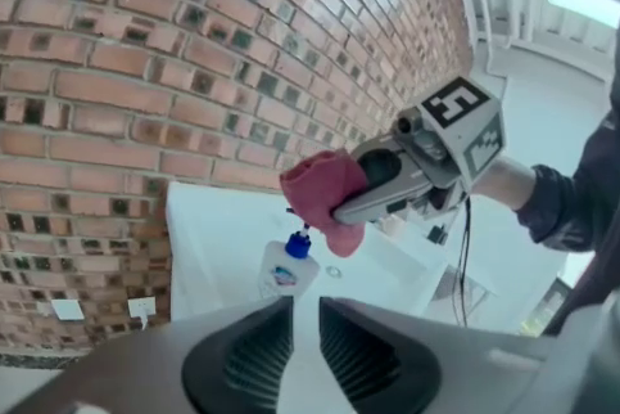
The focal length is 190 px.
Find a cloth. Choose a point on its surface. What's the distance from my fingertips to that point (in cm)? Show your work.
Where the fingertips would meet: pixel (319, 296), depth ≈ 11.0 cm
Cloth: pixel (325, 178), depth ≈ 17.6 cm
Forward = object depth − fingertip depth = 17.6 − 11.0 = 6.6 cm
Right of the fingertips ≈ 1.0 cm
Down from the fingertips ≈ -8.1 cm
Straight-line distance = √(forward² + right² + down²) = √(6.6² + 1.0² + (-8.1)²) = 10.5 cm
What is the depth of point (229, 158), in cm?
46.4
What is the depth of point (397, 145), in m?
0.195
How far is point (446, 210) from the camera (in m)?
0.179
